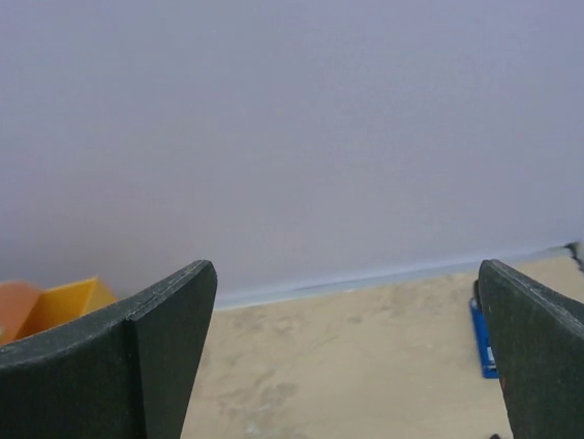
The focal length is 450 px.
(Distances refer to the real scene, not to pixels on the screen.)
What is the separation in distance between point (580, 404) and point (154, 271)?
0.840 m

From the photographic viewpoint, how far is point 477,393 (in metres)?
0.615

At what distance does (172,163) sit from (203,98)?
4.76 inches

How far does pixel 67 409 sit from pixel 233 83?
593mm

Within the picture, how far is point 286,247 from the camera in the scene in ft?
2.666

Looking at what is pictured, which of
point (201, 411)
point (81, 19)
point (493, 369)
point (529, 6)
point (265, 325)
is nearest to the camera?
point (529, 6)

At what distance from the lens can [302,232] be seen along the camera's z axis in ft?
2.586

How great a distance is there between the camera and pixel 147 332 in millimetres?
105

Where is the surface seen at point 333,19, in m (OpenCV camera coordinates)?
(0.053, -0.254, 0.568)

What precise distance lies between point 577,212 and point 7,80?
35.52 inches

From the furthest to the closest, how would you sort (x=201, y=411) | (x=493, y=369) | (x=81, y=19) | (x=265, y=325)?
(x=265, y=325), (x=201, y=411), (x=493, y=369), (x=81, y=19)

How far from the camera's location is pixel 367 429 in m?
0.622

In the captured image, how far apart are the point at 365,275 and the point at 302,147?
29.3 centimetres

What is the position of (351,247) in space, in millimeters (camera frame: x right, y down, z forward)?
(110, 51, 808)

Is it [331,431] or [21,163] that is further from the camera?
[21,163]

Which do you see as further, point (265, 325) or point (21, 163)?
point (265, 325)

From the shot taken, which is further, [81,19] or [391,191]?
[391,191]

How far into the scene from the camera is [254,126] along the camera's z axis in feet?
2.192

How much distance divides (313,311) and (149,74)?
464mm

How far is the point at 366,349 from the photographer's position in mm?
722

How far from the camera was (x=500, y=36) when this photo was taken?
567 millimetres

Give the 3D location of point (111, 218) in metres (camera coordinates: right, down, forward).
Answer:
(-0.296, -0.001, 0.786)

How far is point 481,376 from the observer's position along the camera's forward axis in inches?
24.92
